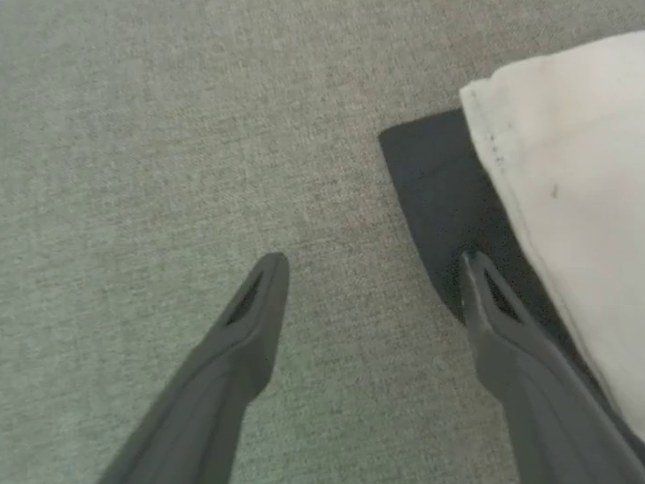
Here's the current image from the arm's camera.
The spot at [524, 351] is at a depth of 3 inches.
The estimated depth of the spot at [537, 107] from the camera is 4 inches.
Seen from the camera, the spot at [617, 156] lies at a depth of 4 inches.
